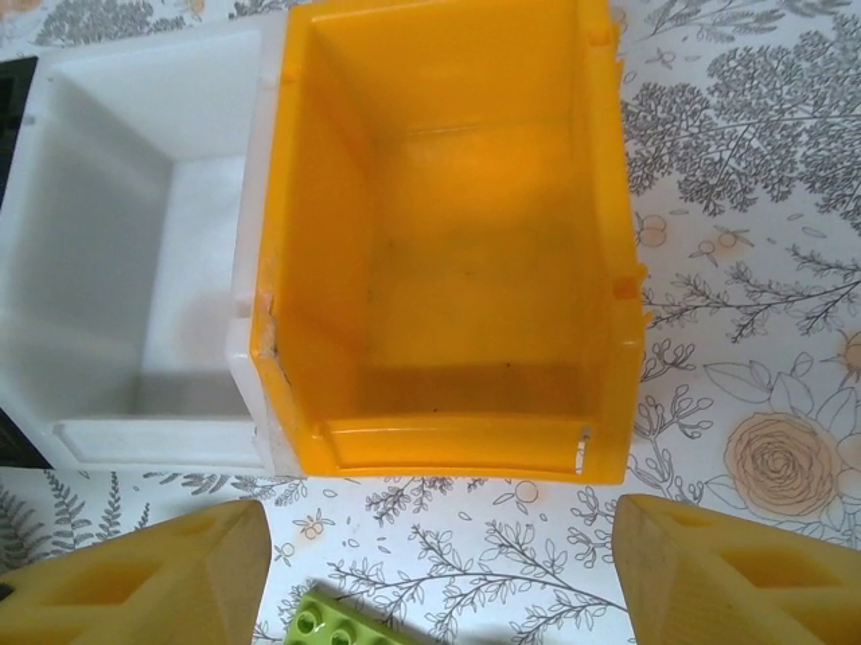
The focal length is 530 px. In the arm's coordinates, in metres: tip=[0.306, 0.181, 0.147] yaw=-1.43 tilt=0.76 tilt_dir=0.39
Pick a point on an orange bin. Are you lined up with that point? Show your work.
Orange bin: at (444, 449)
Going straight down, the gripper lands at: (513, 498)
Gap right in the picture ≈ -0.020 m
Gap up in the picture ≈ 0.019 m
Picture right, in the arm's axes = (cos(yaw), sin(yaw)) = (cos(-1.43), sin(-1.43)) = (0.140, -0.990)
Picture up, in the arm's axes = (-sin(yaw), cos(yaw)) = (0.990, 0.140)
Move = gap right × picture right + gap up × picture up = -0.020 × (0.140, -0.990) + 0.019 × (0.990, 0.140) = (0.016, 0.022) m
Goal = tip + move = (0.306, 0.181) + (0.016, 0.022) = (0.322, 0.203) m
Length of the move = √(0.016² + 0.022²) = 0.027 m
Lined up (within 0.02 m)? 0.027 ≥ 0.02, so no
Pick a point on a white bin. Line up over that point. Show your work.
White bin: at (135, 268)
Going straight down, the gripper lands at: (513, 498)
Gap right in the picture ≈ -0.182 m
Gap up in the picture ≈ 0.115 m
Picture right, in the arm's axes = (cos(yaw), sin(yaw)) = (cos(-1.43), sin(-1.43)) = (0.140, -0.990)
Picture up, in the arm's axes = (-sin(yaw), cos(yaw)) = (0.990, 0.140)
Move = gap right × picture right + gap up × picture up = -0.182 × (0.140, -0.990) + 0.115 × (0.990, 0.140) = (0.088, 0.196) m
Goal = tip + move = (0.306, 0.181) + (0.088, 0.196) = (0.394, 0.377) m
Length of the move = √(0.088² + 0.196²) = 0.215 m
Lined up already (within 0.02 m)? 0.215 ≥ 0.02, so no
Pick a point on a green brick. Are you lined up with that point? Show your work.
Green brick: at (337, 625)
Going straight down, the gripper lands at: (513, 498)
Gap right in the picture ≈ -0.072 m
Gap up in the picture ≈ -0.047 m
Picture right, in the arm's axes = (cos(yaw), sin(yaw)) = (cos(-1.43), sin(-1.43)) = (0.140, -0.990)
Picture up, in the arm's axes = (-sin(yaw), cos(yaw)) = (0.990, 0.140)
Move = gap right × picture right + gap up × picture up = -0.072 × (0.140, -0.990) + (-0.047) × (0.990, 0.140) = (-0.057, 0.065) m
Goal = tip + move = (0.306, 0.181) + (-0.057, 0.065) = (0.249, 0.246) m
Length of the move = √((-0.057)² + 0.065²) = 0.086 m
Lined up (within 0.02 m)? 0.086 ≥ 0.02, so no
